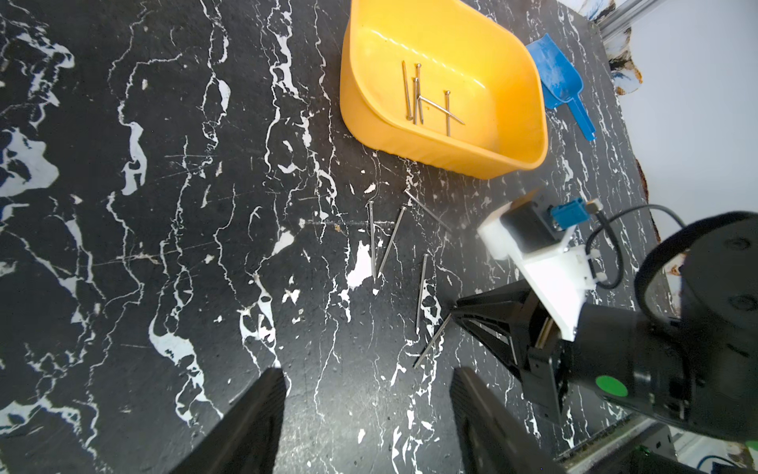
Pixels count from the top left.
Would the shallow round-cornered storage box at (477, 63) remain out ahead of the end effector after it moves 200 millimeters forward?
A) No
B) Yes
B
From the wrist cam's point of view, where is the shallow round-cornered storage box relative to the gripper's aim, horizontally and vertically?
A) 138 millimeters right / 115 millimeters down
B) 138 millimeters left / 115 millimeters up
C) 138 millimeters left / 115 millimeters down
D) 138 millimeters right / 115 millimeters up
D
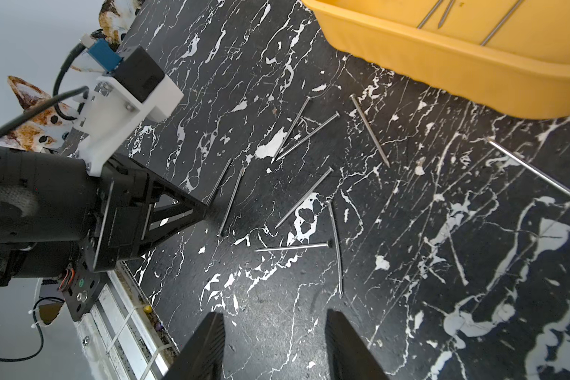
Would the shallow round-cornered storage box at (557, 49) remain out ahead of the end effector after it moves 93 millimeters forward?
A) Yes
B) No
A
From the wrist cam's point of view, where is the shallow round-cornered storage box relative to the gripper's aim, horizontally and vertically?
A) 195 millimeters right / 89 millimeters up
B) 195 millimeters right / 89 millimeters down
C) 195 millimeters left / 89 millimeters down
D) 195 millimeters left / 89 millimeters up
A
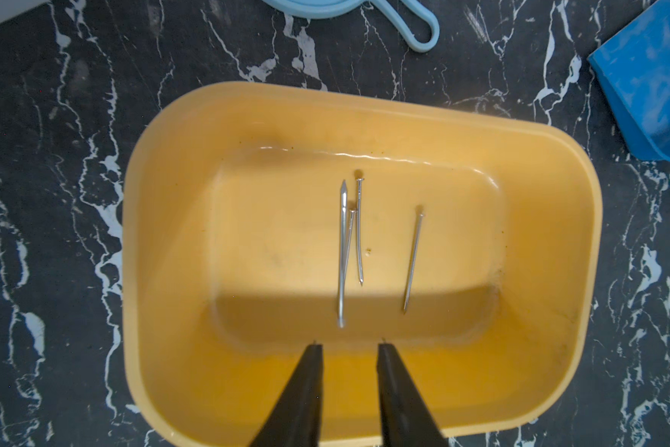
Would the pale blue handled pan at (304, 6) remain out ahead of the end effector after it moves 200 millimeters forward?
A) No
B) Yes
A
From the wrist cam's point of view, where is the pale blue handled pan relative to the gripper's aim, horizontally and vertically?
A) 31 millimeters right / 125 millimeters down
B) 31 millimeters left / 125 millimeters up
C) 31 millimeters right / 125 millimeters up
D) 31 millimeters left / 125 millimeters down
B
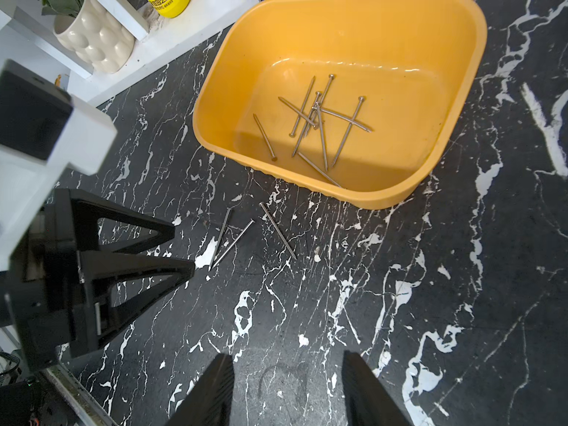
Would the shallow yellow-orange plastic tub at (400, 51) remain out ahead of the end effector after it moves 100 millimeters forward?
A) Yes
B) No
A
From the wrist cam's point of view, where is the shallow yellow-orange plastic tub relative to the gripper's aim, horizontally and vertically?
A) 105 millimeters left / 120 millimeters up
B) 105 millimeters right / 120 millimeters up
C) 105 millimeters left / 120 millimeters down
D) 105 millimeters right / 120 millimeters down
B
